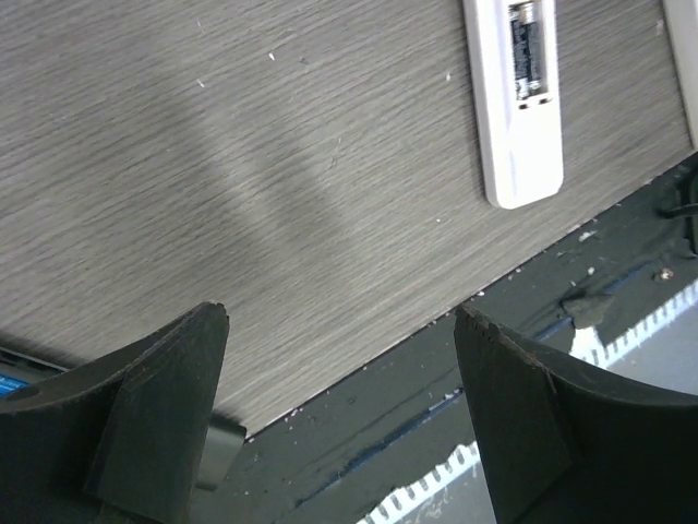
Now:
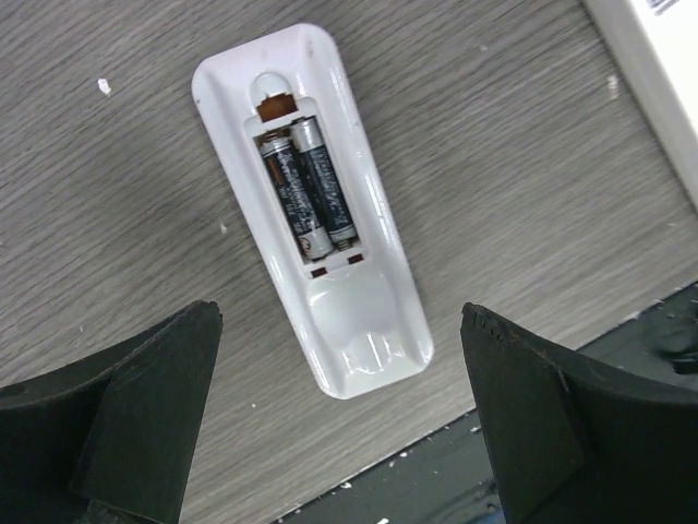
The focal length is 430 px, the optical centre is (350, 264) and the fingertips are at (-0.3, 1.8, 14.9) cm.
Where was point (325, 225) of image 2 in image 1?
[528, 76]
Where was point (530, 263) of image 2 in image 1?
[603, 136]
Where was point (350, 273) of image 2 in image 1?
[534, 113]
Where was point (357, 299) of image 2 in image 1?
[533, 133]
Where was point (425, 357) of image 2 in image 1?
[558, 184]
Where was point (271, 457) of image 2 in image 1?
[439, 266]
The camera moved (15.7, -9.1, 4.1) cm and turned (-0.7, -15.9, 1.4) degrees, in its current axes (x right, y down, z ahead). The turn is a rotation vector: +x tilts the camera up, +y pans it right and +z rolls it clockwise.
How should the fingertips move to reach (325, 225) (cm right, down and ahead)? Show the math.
In image 1: (528, 76)
Lens distortion: small
Without the rotation = (528, 76) rotated by (0.7, 15.9, -1.4) degrees = (686, 29)
Parallax in x = 686 − 325 = 361 px
Pixels from centre = 686 − 350 = 336 px
Depth = (focal length × move right − pixels from centre × move ahead) ÷ parallax = (430 × 15.7 − 336 × 4.1) ÷ 361 = (6751 − 1377.6) ÷ 361 = 5373.4 ÷ 361 = 14.9 cm
Right of the camera = (x − centre x) × depth ÷ focal length = (325 − 350) × 14.9 ÷ 430 = -0.9 cm
Down from the camera = (y − centre y) × depth ÷ focal length = (225 − 264) × 14.9 ÷ 430 = -1.4 cm
From the fingertips = (right, down, depth) − fingertips = (-0.9, -1.4, 14.9) − (-0.3, 1.8, 14.9) = (-0.6, -3.2, 0.0) cm
Would the fingertips close on that exact spot? no
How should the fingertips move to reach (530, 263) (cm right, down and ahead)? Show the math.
In image 1: (603, 136)
Lens distortion: small
Without the rotation = (603, 136) rotated by (0.7, 15.9, -1.4) degrees = (798, 88)
Parallax in x = 798 − 530 = 268 px
Pixels from centre = 798 − 350 = 448 px
Depth = (focal length × move right − pixels from centre × move ahead) ÷ parallax = (430 × 15.7 − 448 × 4.1) ÷ 268 = (6751 − 1836.8) ÷ 268 = 4914.2 ÷ 268 = 18.3 cm
Right of the camera = (x − centre x) × depth ÷ focal length = (530 − 350) × 18.3 ÷ 430 = 7.7 cm
Down from the camera = (y − centre y) × depth ÷ focal length = (263 − 264) × 18.3 ÷ 430 = 0.0 cm
From the fingertips = (right, down, depth) − fingertips = (7.7, 0.0, 18.3) − (-0.3, 1.8, 14.9) = (8.0, -1.8, 3.4) cm
Would the fingertips close on that exact spot? no
